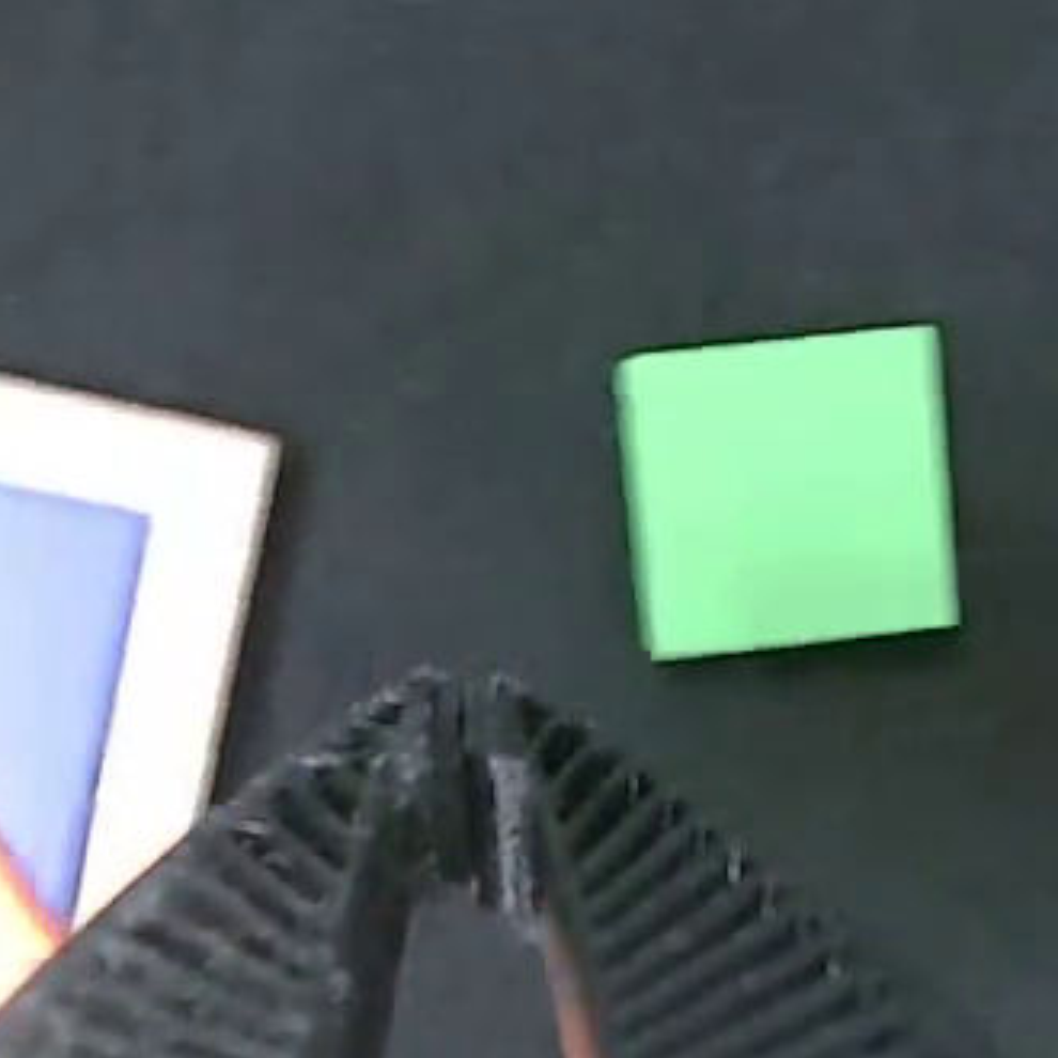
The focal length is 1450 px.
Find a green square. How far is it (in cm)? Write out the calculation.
Pixel: (793, 488)
Endpoints: (774, 340), (805, 646)
Size in pixels = sqrt((805 - 774)^2 + (646 - 340)^2) = 308 px
Physical size: about 3.6 cm
Depth = focal length * physical size / size in pixels = 1450 * 3.6 / 308 = 16.9 cm
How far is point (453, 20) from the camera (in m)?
0.174
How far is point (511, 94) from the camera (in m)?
0.174
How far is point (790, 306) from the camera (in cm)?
17.6
